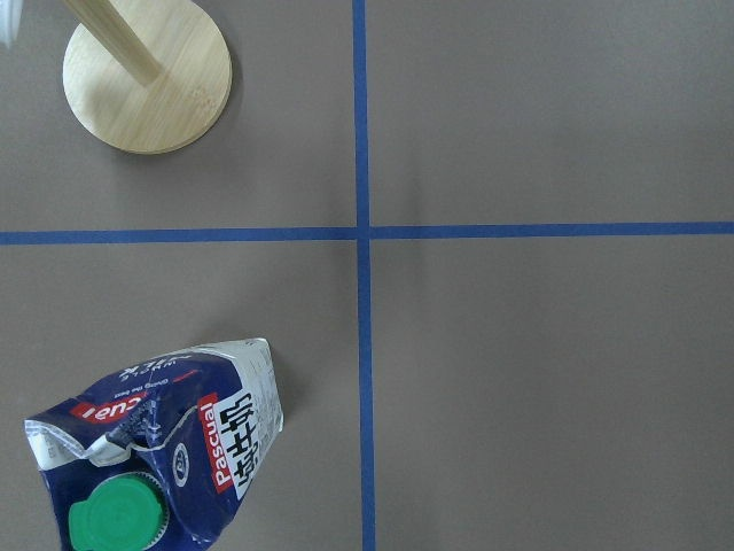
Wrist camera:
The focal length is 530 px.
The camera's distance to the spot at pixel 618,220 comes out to 0.421 m.
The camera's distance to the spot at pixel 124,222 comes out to 0.411 m.
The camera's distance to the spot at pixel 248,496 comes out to 0.405 m.
